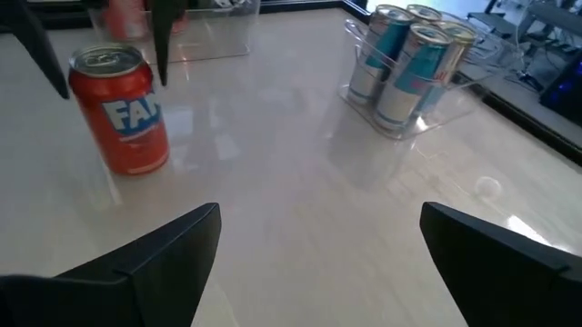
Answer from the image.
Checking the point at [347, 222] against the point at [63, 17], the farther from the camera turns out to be the point at [63, 17].
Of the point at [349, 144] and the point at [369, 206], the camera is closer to the point at [369, 206].
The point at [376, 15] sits 384mm from the camera.
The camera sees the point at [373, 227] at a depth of 318mm.
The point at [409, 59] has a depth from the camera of 360mm.
